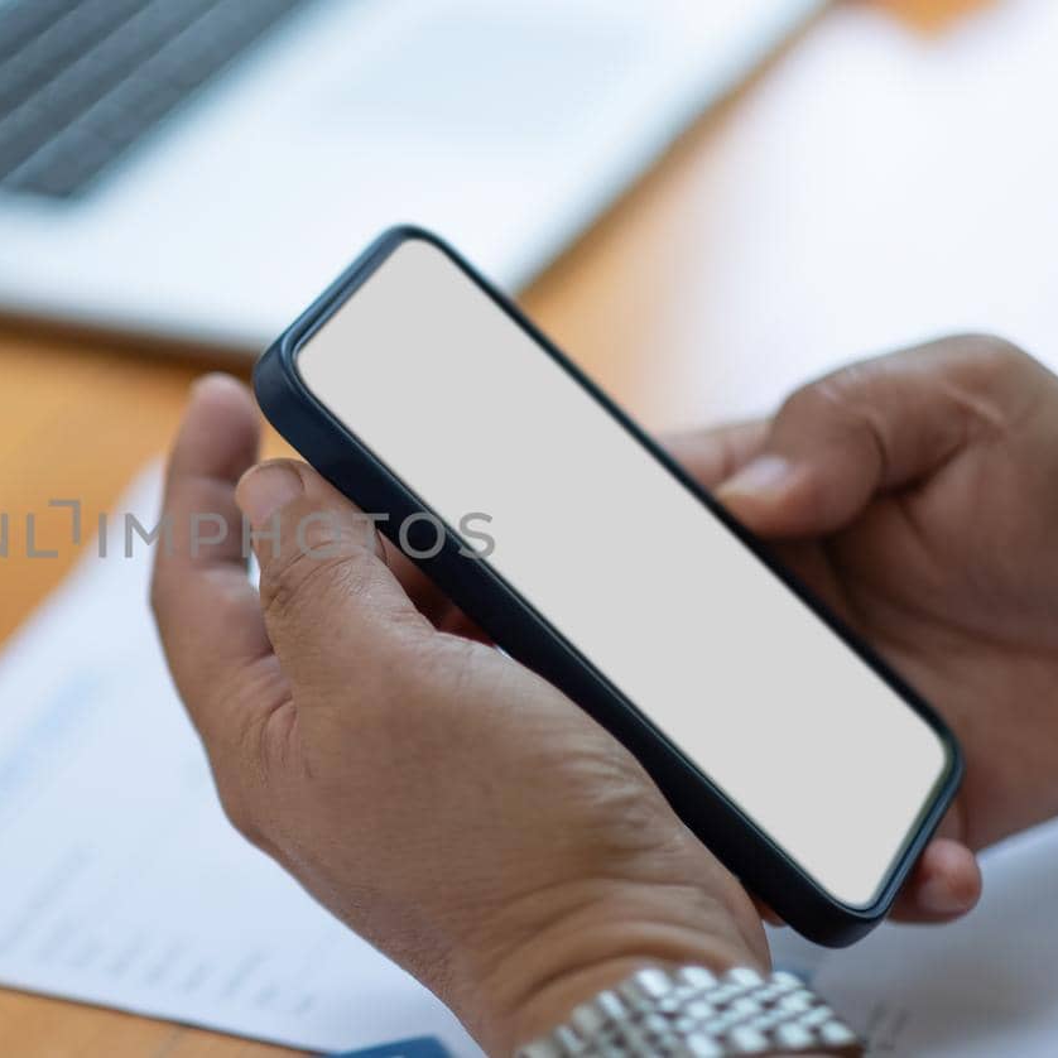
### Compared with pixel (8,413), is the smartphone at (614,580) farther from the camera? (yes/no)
no

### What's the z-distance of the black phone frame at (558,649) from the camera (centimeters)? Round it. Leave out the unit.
46

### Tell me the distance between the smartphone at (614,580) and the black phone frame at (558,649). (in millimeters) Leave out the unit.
23

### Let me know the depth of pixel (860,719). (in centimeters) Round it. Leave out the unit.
49

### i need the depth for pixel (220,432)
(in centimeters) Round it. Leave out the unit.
51

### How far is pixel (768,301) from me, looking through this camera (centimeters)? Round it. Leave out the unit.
65

